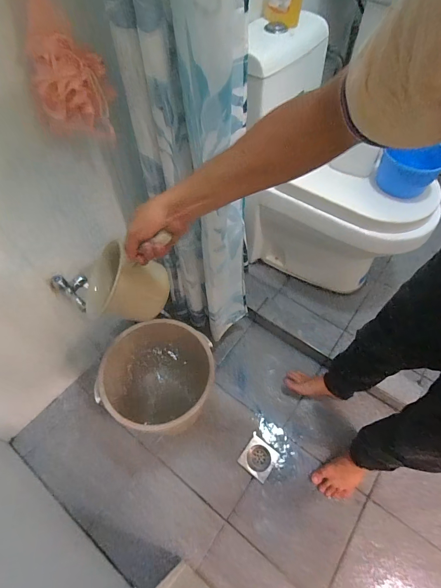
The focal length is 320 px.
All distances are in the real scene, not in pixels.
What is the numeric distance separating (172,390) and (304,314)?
56.5 cm

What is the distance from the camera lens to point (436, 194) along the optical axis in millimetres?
918

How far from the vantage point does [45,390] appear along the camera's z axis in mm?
1005

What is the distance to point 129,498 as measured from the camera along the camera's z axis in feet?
2.89

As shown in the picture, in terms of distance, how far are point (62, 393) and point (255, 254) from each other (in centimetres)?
88.1

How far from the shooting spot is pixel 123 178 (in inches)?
30.03

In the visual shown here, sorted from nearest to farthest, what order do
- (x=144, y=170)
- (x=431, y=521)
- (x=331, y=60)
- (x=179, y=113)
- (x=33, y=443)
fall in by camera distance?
(x=179, y=113)
(x=144, y=170)
(x=431, y=521)
(x=33, y=443)
(x=331, y=60)

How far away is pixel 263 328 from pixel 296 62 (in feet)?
2.78

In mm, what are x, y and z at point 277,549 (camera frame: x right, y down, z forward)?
(149, 671, 842)

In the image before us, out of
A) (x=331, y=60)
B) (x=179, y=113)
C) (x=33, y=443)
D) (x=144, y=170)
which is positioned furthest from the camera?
(x=331, y=60)

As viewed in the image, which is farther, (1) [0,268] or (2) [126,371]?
(2) [126,371]

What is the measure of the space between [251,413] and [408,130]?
952mm

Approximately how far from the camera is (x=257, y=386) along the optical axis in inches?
43.42

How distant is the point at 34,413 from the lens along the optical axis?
1.00 meters

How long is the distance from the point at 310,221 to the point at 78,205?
694mm

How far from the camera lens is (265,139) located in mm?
396

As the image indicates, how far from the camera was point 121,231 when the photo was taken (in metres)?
0.86

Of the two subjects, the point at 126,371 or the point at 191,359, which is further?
the point at 191,359

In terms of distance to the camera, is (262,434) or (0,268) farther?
(262,434)

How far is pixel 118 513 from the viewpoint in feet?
2.83

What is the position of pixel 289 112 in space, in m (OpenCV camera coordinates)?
(0.083, -0.216, 0.381)

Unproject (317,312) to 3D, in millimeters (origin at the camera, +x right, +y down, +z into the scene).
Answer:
(372, 71, 1230)

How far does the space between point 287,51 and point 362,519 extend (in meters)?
1.31
